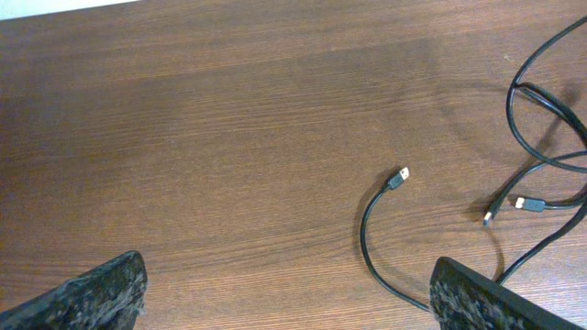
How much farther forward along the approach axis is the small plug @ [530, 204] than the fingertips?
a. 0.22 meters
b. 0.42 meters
a. 0.22 meters
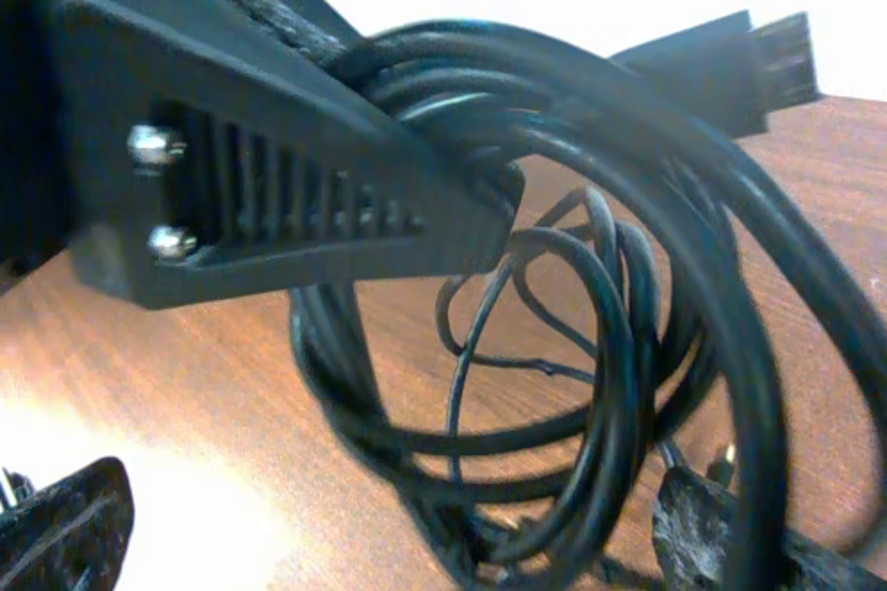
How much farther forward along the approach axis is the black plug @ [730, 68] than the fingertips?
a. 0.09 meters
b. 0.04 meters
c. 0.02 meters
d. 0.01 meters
d. 0.01 meters
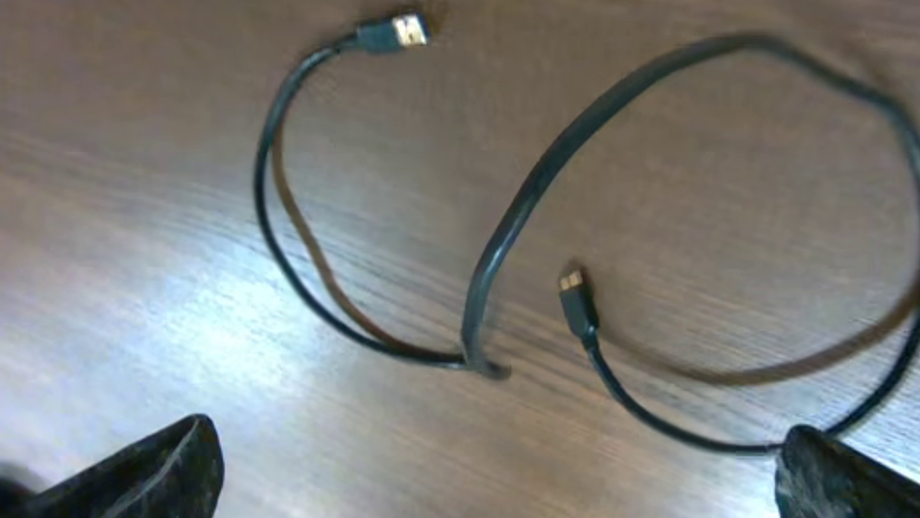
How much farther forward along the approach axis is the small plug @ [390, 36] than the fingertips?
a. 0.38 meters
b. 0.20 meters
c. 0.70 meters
b. 0.20 meters
